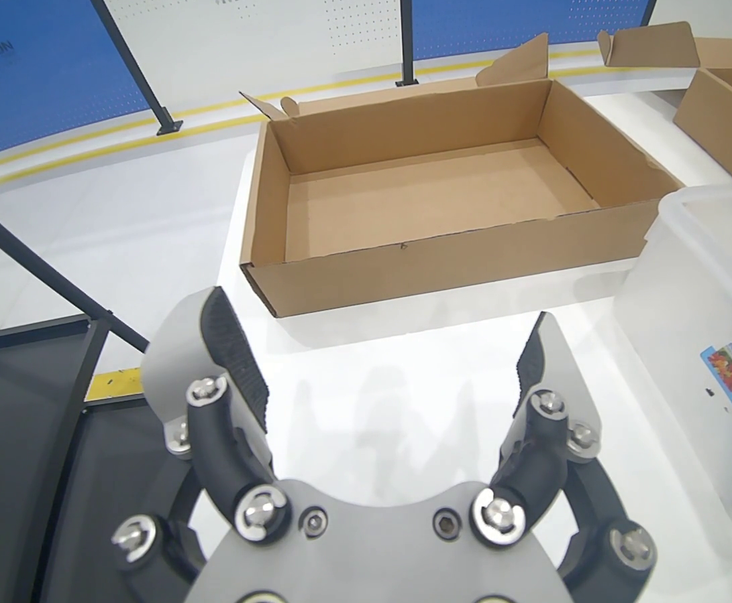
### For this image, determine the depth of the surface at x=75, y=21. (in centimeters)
125.6 cm.

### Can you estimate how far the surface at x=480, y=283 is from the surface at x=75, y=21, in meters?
The distance is about 2.113 m.

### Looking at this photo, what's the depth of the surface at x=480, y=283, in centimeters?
The surface at x=480, y=283 sits about 26.0 cm away.

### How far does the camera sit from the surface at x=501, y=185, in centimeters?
The surface at x=501, y=185 sits about 33.8 cm away.

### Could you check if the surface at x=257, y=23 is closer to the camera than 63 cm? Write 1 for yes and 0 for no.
0

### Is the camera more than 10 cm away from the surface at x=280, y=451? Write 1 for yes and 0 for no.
1

